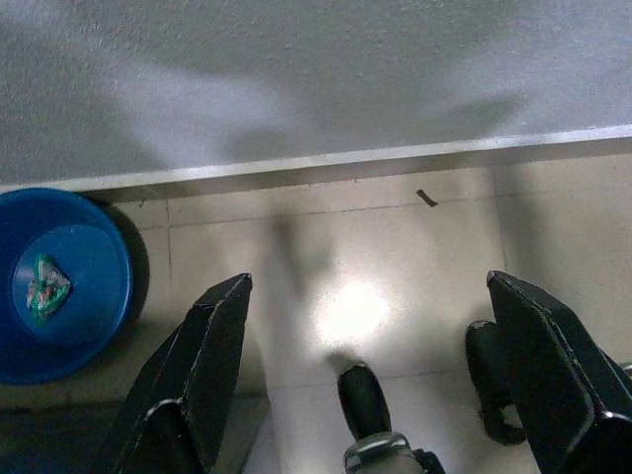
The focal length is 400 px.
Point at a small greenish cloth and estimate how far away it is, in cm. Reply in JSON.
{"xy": [49, 290], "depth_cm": 65.0}
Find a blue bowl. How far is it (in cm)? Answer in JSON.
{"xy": [100, 300], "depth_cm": 69.1}
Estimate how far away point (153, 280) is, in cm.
70.8
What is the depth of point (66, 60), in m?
0.318
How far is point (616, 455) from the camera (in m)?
0.099
